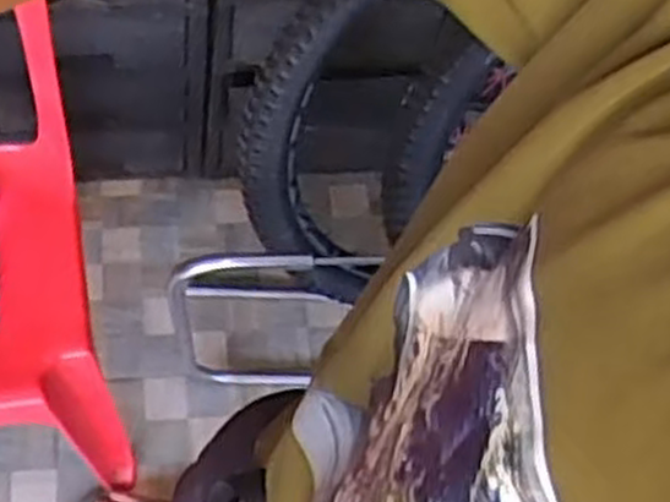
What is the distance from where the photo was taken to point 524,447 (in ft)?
0.895

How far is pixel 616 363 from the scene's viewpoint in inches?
9.80

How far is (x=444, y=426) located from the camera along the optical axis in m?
0.317

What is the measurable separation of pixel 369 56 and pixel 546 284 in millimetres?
1276

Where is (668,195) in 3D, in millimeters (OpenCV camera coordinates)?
(78, -14, 247)

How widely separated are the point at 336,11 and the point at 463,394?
90.9 centimetres

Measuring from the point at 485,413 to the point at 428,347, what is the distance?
0.093 m

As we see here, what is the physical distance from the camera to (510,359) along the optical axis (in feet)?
0.935

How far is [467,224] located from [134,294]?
1.303 m

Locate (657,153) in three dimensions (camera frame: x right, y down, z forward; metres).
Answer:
(0.078, -0.025, 0.251)

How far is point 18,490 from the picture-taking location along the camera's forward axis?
4.613 feet

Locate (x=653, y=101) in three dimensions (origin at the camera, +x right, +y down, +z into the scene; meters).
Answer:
(0.080, -0.039, 0.259)

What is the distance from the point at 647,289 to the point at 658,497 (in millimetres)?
47

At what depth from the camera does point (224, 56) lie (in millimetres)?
1404

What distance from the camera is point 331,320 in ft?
5.285

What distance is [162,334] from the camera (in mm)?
1551

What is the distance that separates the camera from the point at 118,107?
1.468m

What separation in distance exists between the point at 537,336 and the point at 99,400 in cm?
95.7
